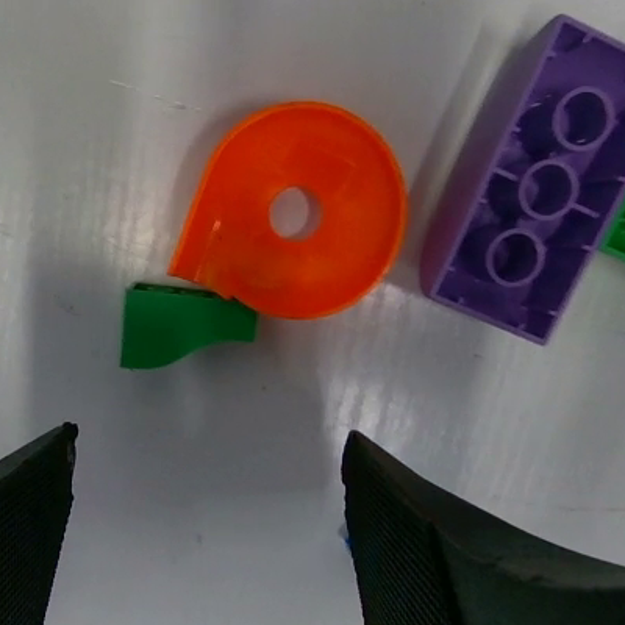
- If the purple lego seen at 567,125 were pushed a little toward the right edge of the frame, would it get farther from the centre?
- yes
- Does the purple lego seen at 567,125 fall inside the left half of the frame?
- no
